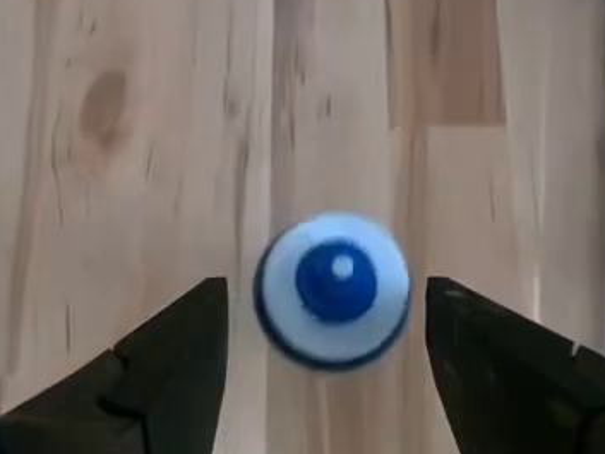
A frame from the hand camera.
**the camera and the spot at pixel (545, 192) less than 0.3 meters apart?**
Yes.

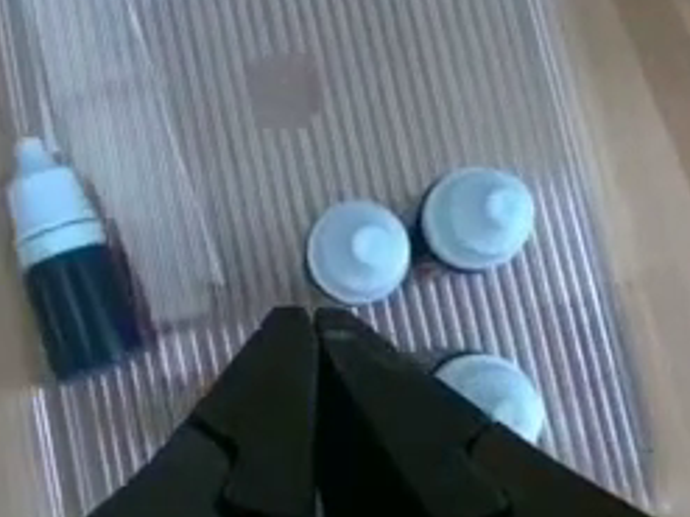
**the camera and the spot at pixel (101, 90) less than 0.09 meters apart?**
No.

